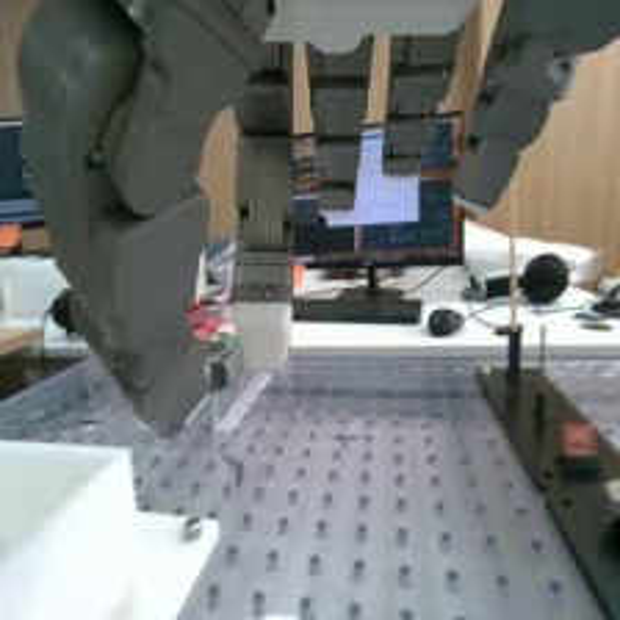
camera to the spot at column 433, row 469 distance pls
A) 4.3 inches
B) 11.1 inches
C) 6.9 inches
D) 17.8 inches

B

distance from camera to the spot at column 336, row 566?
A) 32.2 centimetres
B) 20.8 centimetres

B

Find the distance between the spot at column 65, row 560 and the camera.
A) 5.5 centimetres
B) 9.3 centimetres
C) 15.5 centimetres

C

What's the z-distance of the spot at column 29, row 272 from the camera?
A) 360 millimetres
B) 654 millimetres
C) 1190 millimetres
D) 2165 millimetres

C

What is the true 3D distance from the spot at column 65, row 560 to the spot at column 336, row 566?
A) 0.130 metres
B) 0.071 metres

A

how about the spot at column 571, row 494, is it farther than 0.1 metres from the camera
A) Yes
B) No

A

